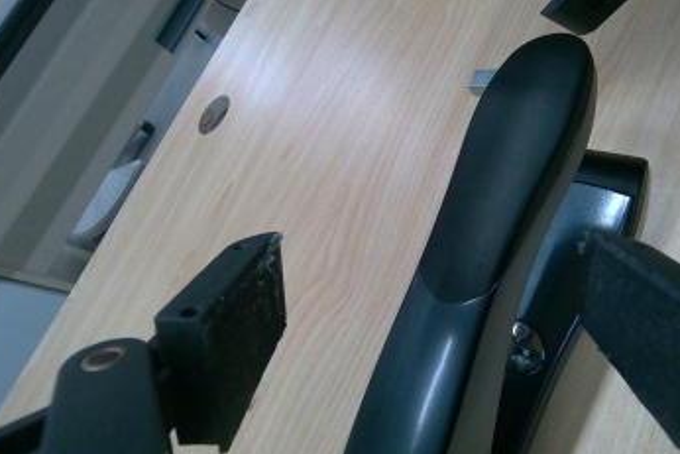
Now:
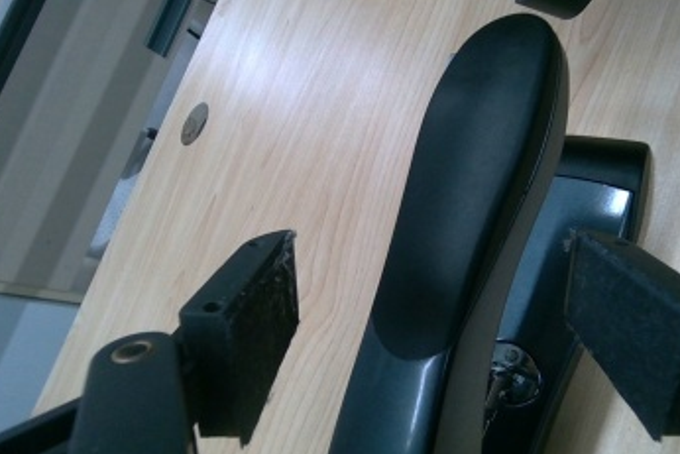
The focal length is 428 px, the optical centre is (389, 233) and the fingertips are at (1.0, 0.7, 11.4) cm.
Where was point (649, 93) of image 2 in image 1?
[649, 118]
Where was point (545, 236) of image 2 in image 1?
[554, 231]
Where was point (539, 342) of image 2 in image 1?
[544, 321]
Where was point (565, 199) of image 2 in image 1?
[574, 200]
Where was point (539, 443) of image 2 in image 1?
[538, 409]
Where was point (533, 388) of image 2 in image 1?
[536, 361]
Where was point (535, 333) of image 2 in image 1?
[541, 312]
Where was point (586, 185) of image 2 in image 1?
[593, 190]
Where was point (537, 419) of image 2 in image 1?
[537, 390]
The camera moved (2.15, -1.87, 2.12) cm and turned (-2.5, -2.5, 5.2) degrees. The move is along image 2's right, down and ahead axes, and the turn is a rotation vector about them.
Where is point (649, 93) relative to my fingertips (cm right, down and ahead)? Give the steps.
In image 1: (649, 118)
Lens distortion: small
Without the rotation = (649, 118) rotated by (2.5, 2.5, -5.2) degrees = (666, 69)
Shift in y = 69 - 93 = -24 px
Pixels from centre = 69 - 233 = -164 px
Depth = (focal length × move down - pixels from centre × move ahead) / shift = (428 × (-1.87) - (-164) × 2.12) / (-24) = (-800.36 - (-347.68)) / (-24) = -452.68 / (-24) = 18.9 cm
Right of the camera = (x - centre x) × depth / focal length = (649 - 389) × 18.9 / 428 = 11.5 cm
Down from the camera = (y - centre y) × depth / focal length = (93 - 233) × 18.9 / 428 = -6.2 cm
Offset = (right, down, depth) - fingertips = (11.5, -6.2, 18.9) - (1.0, 0.7, 11.4) = (10.5, -6.9, 7.5) cm
Between the fingers? no
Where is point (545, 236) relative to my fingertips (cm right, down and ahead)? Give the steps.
In image 1: (554, 231)
Lens distortion: small
Without the rotation = (554, 231) rotated by (2.5, 2.5, -5.2) degrees = (574, 196)
Shift in y = 196 - 236 = -40 px
Pixels from centre = 196 - 233 = -37 px
Depth = (focal length × move down - pixels from centre × move ahead) / shift = (428 × (-1.87) - (-37) × 2.12) / (-40) = (-800.36 - (-78.44)) / (-40) = -721.92 / (-40) = 18.0 cm
Right of the camera = (x - centre x) × depth / focal length = (545 - 389) × 18.0 / 428 = 6.6 cm
Down from the camera = (y - centre y) × depth / focal length = (236 - 233) × 18.0 / 428 = 0.1 cm
Offset = (right, down, depth) - fingertips = (6.6, 0.1, 18.0) - (1.0, 0.7, 11.4) = (5.6, -0.6, 6.6) cm
Between the fingers? no
